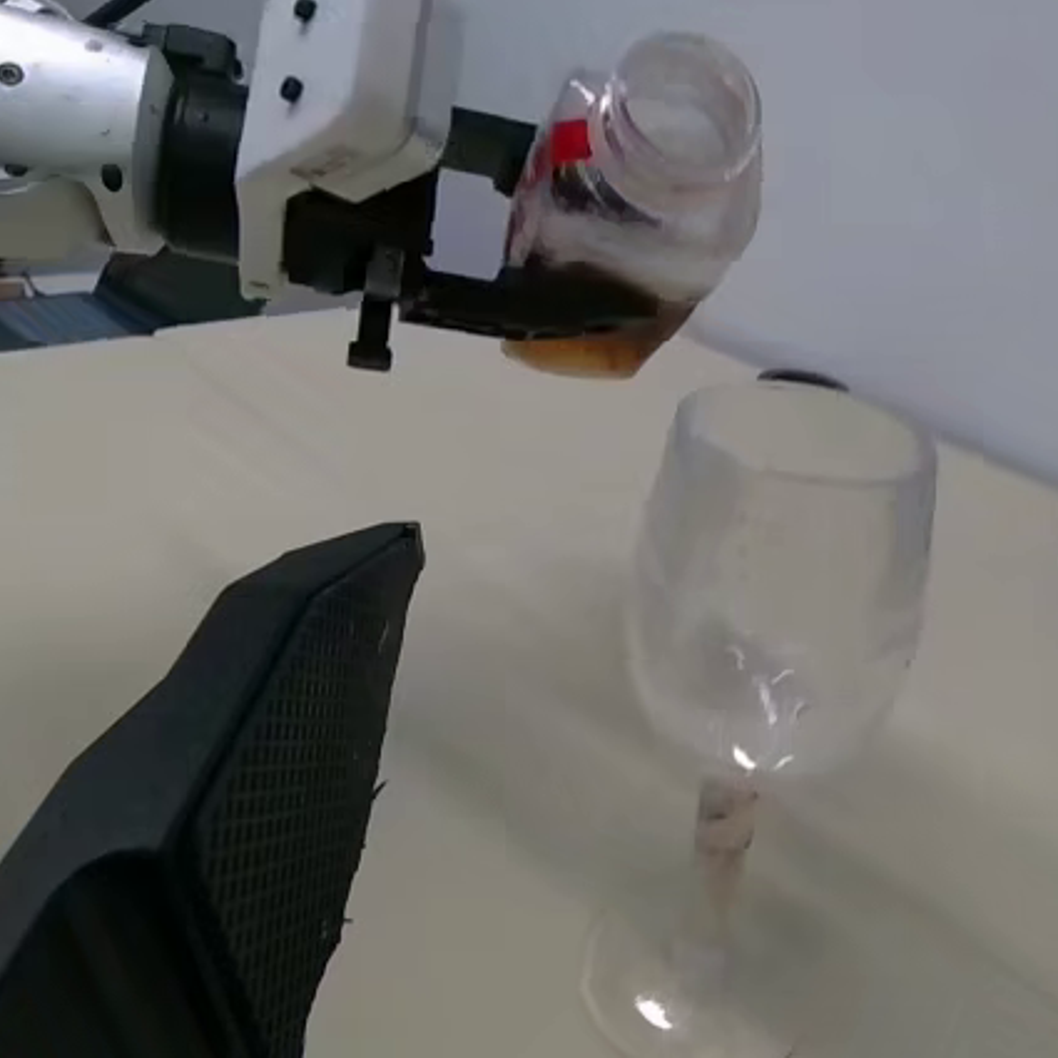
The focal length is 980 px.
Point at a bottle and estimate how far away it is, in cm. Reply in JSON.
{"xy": [646, 168], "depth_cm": 23.8}
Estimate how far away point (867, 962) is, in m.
0.301
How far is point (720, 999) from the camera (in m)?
0.281
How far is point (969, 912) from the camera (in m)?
0.324
